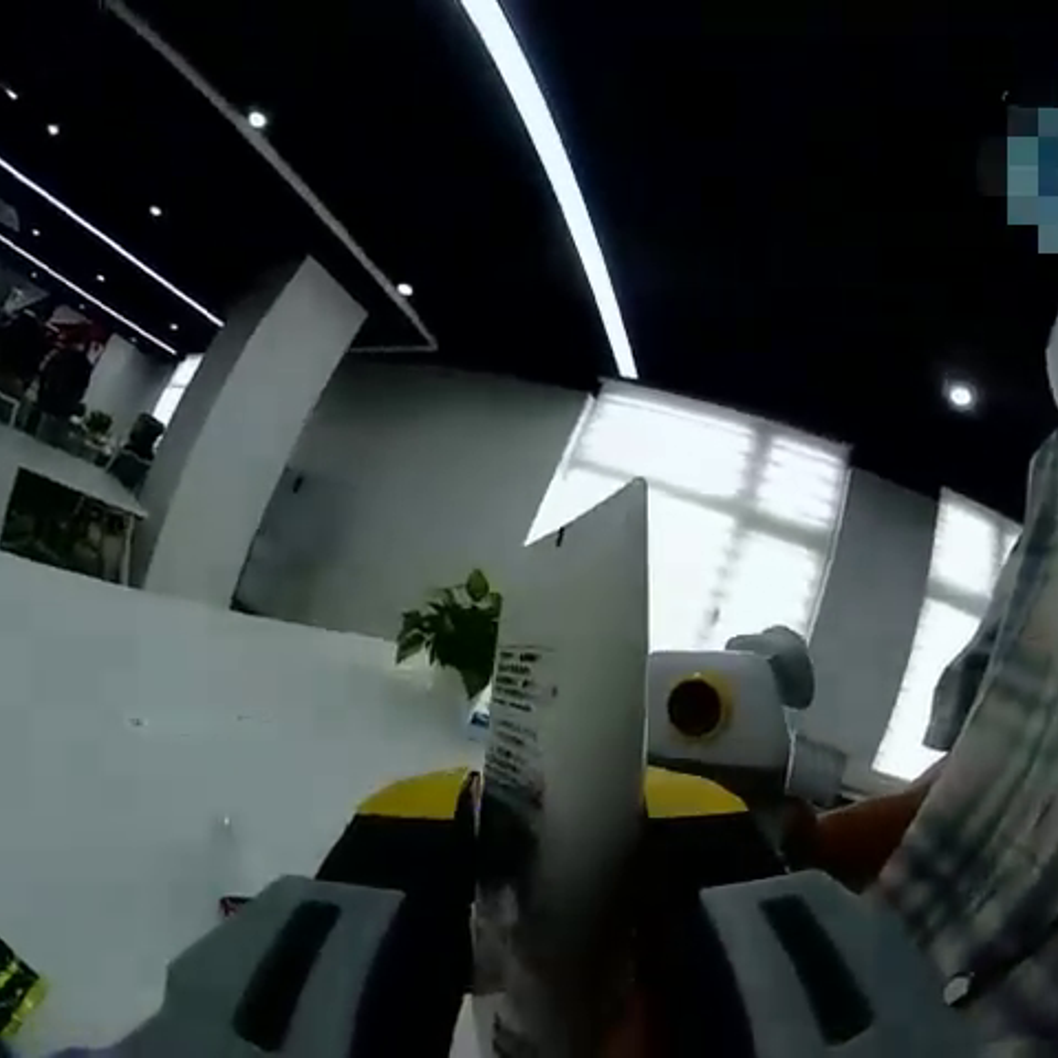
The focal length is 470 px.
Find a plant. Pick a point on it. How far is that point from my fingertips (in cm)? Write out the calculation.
Where the fingertips would meet: pixel (536, 738), depth ≈ 12.4 cm
Plant: pixel (459, 622), depth ≈ 117.2 cm
Ahead = object depth − fingertip depth = 117.2 − 12.4 = 104.8 cm
Right of the fingertips ≈ -21.8 cm
Down from the fingertips ≈ 11.4 cm
Total distance = √(ahead² + right² + down²) = √(104.8² + (-21.8)² + 11.4²) = 107.6 cm
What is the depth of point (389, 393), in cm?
341.0
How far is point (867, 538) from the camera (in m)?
2.282
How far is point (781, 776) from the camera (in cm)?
15.2
